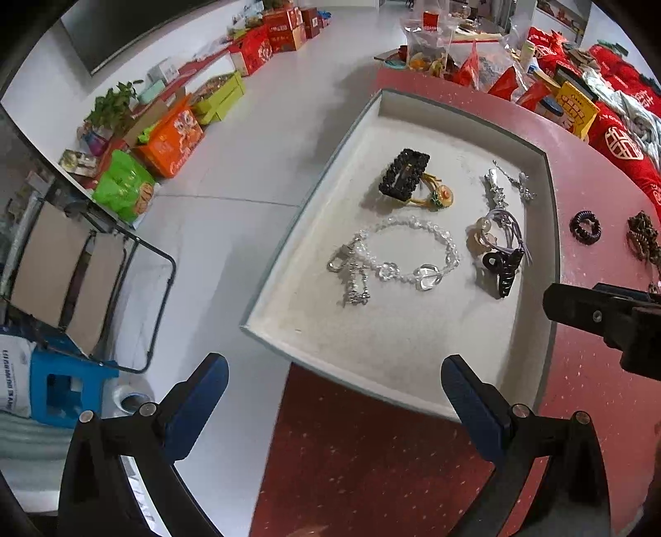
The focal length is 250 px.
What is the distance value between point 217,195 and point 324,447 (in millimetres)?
1043

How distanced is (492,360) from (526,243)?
0.383ft

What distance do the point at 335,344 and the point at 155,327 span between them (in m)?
0.90

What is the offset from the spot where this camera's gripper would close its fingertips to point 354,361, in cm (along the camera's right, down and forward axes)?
(1.5, 2.0, 3.9)

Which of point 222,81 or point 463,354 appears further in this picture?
point 222,81

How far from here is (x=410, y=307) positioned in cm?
17.8

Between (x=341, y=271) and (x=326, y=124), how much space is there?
1119mm

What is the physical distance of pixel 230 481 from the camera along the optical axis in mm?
587

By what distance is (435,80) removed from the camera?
11.41 inches

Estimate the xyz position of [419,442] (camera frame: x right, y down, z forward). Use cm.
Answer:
(6.2, 11.4, 14.9)

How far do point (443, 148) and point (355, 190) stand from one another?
0.381 ft

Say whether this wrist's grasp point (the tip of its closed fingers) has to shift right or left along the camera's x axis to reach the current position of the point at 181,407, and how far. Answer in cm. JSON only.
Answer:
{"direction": "left", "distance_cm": 5.0}

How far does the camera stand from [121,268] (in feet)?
1.97

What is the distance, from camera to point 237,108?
1.19 meters

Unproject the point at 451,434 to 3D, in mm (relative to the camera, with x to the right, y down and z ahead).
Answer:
(87, 111, 147)

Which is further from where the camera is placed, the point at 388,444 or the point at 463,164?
the point at 463,164

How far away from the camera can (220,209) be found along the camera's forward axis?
0.92m

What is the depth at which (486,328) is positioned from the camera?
16.7 centimetres

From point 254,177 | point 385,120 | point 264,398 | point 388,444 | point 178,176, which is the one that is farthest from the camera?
point 178,176

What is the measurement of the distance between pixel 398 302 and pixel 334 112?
1.24 metres

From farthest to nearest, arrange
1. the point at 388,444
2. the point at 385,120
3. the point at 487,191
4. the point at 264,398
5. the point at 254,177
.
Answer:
the point at 254,177 → the point at 264,398 → the point at 385,120 → the point at 487,191 → the point at 388,444

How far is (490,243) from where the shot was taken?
7.01 inches

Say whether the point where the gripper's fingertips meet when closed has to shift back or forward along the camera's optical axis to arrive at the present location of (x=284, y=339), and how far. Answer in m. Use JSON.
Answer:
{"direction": "forward", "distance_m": 0.047}

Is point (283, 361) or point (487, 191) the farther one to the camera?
point (283, 361)

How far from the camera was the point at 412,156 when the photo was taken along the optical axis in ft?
0.70

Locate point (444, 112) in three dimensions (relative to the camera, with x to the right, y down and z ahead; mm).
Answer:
(125, -190, 219)

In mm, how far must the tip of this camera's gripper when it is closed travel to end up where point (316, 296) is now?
62
